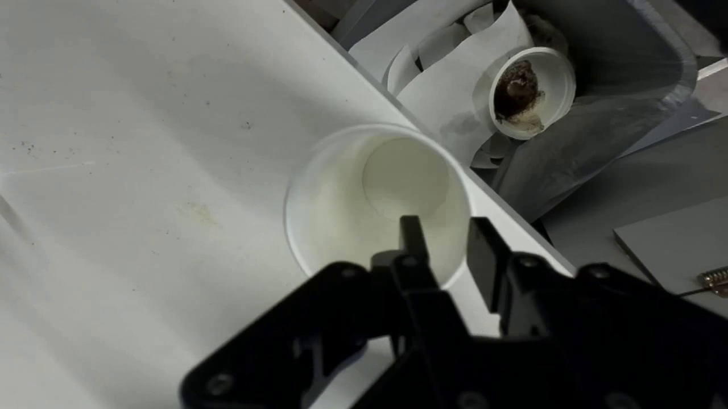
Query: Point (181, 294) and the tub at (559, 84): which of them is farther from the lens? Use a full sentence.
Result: Seen from the camera, of point (181, 294) and the tub at (559, 84) the further one is the tub at (559, 84).
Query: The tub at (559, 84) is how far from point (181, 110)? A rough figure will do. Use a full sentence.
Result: The Euclidean distance from point (181, 110) to the tub at (559, 84) measures 64 cm.
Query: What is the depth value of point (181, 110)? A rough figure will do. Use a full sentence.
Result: The camera is separated from point (181, 110) by 33 cm.
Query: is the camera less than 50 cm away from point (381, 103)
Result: yes
